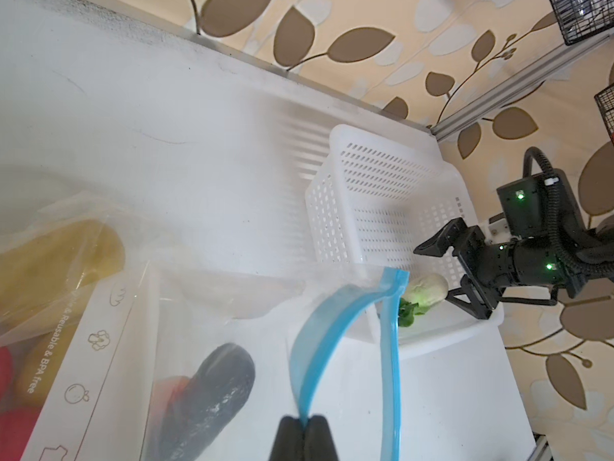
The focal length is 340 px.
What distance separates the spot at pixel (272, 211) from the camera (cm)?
44.1cm.

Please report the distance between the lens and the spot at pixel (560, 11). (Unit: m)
0.366m.

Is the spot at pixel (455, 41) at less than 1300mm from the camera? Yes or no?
Yes.

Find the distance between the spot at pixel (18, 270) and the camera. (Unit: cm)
23.1cm.

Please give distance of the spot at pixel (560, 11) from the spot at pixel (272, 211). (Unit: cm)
37.3cm.

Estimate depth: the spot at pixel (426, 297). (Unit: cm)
51.4cm.

